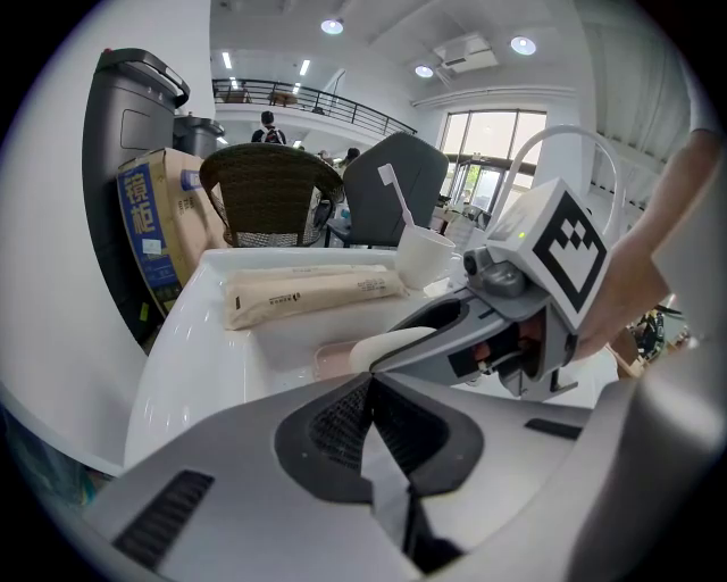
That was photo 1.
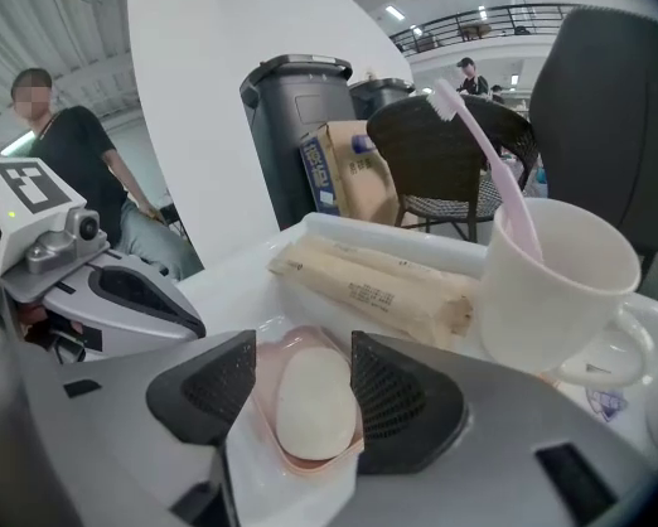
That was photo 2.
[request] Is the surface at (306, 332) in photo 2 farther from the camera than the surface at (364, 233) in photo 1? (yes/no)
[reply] no
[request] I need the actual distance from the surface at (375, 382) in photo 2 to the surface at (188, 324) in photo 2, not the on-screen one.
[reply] roughly 4.9 in
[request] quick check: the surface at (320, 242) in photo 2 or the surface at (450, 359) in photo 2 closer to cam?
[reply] the surface at (450, 359) in photo 2
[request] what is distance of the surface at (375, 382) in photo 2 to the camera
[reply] roughly 3.9 in
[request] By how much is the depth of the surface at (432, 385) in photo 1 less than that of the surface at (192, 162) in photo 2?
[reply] 9.7 in
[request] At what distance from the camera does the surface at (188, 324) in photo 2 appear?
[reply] roughly 4.3 in
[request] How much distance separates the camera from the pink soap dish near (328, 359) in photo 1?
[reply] roughly 7.1 in
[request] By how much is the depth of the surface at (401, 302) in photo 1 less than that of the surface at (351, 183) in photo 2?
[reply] 16.2 in
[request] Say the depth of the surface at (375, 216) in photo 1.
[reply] roughly 25.0 in
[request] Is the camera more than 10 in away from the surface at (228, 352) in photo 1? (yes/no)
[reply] no
